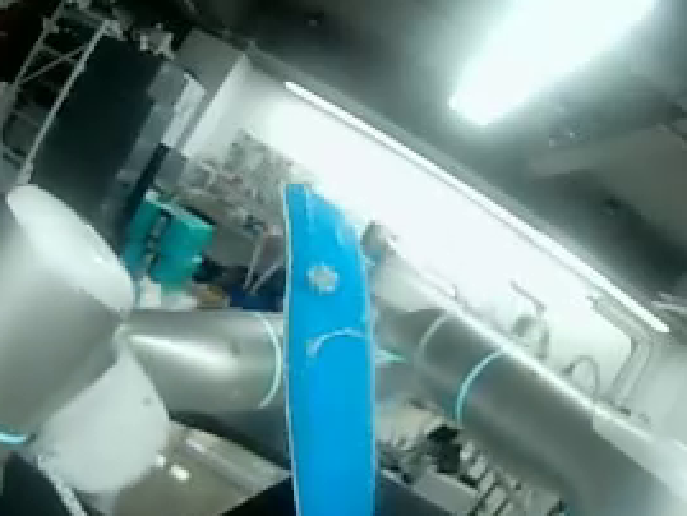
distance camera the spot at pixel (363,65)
569.4 cm
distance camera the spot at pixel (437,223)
579.6 cm
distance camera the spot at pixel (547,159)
469.1 cm
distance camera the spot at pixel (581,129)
409.3 cm
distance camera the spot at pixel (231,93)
608.2 cm
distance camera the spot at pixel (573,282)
570.0 cm
